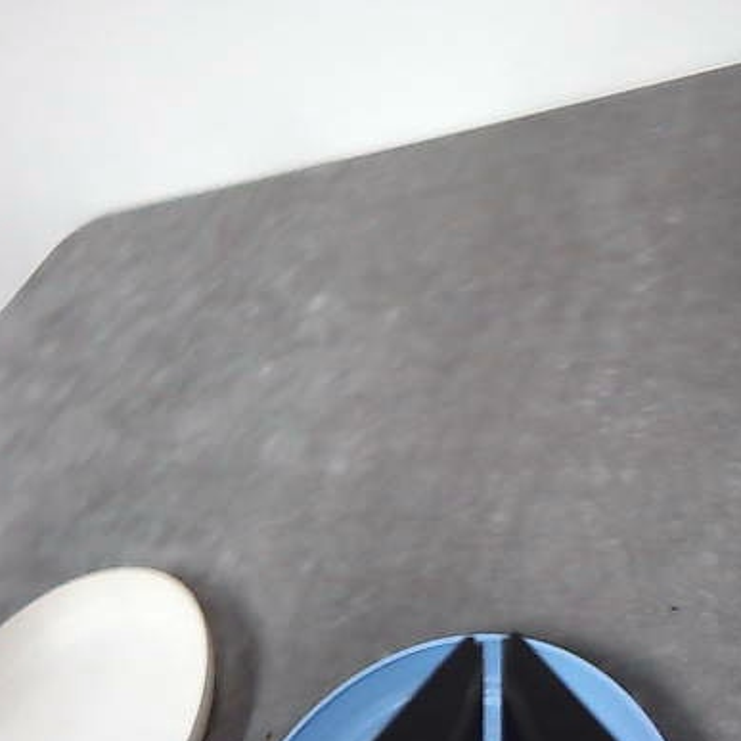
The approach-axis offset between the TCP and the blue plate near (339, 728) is 20.5 cm.
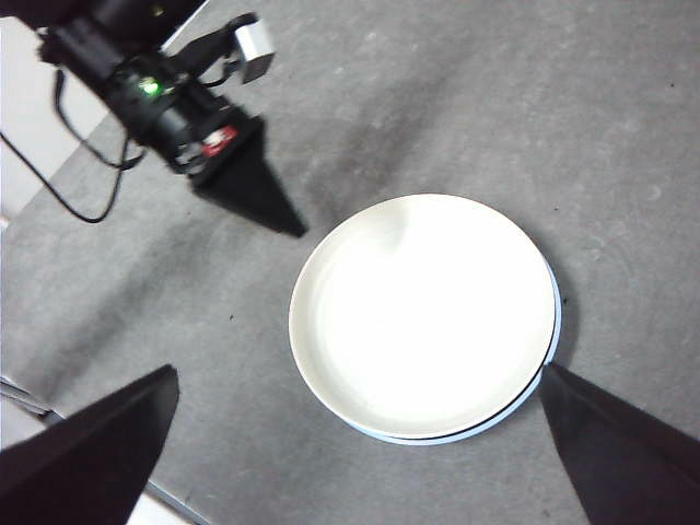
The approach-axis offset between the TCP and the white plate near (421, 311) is 25.6 cm.
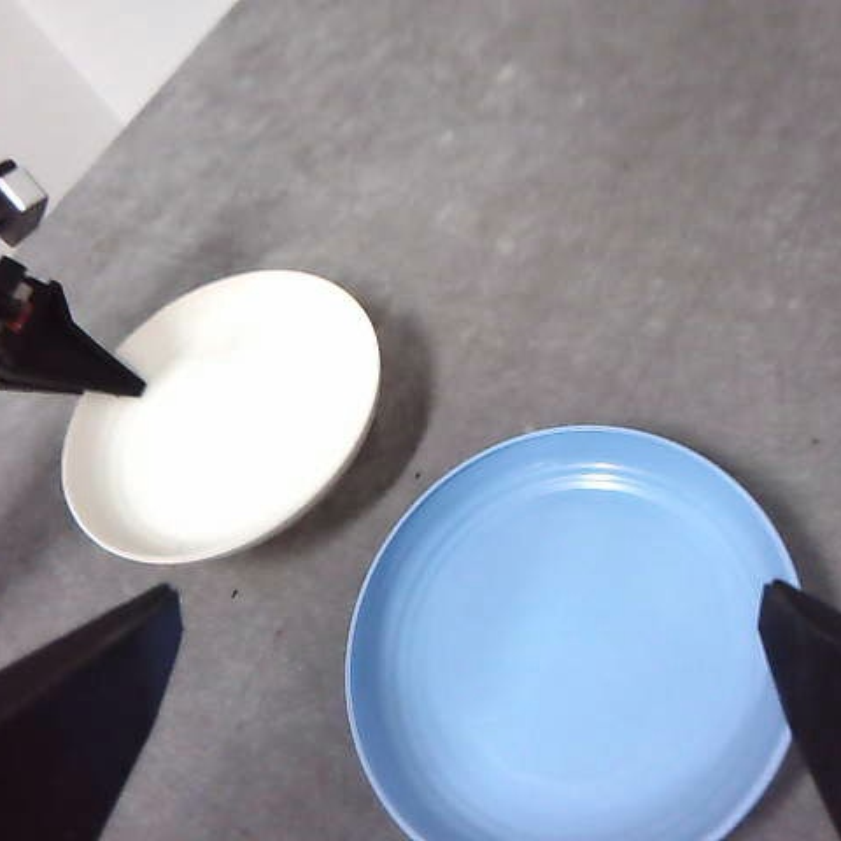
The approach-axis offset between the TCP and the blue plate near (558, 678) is 17.5 cm.
